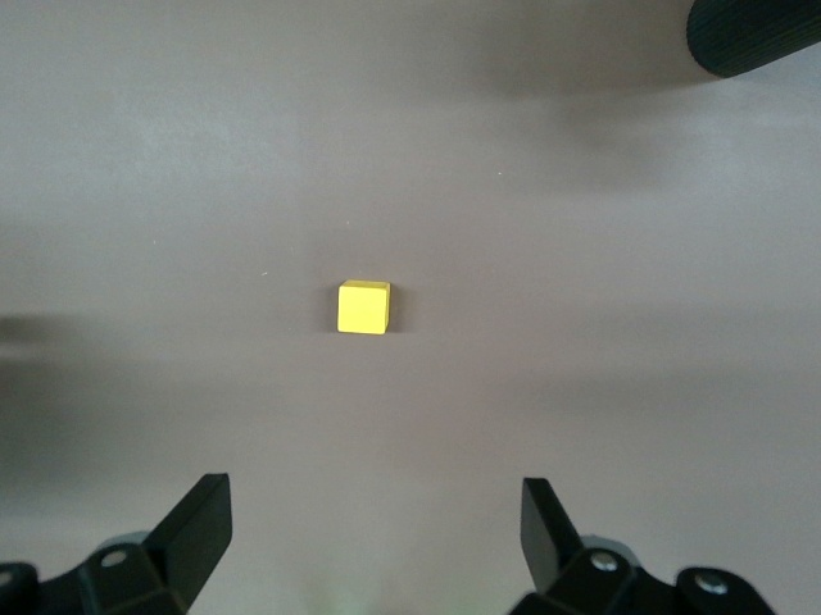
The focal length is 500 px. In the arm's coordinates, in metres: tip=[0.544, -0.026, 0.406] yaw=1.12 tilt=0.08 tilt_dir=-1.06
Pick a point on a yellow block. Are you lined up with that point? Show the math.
Yellow block: pixel (363, 309)
Where the gripper would land: (416, 297)
Offset right in the picture ~ -0.053 m
Offset up in the picture ~ -0.002 m
Picture right, in the arm's axes = (cos(yaw), sin(yaw)) = (cos(1.12), sin(1.12)) = (0.436, 0.900)
Picture up, in the arm's axes = (-sin(yaw), cos(yaw)) = (-0.900, 0.436)
Move = offset right * picture right + offset up * picture up = -0.053 * (0.436, 0.900) + (-0.002) * (-0.900, 0.436) = (-0.021, -0.049) m
Goal = tip + move = (0.544, -0.026) + (-0.021, -0.049) = (0.523, -0.075) m
Distance to move = sqrt((-0.021)**2 + (-0.049)**2) = 0.053 m
Lined up (within 0.02 m)? 0.053 >= 0.02, so no
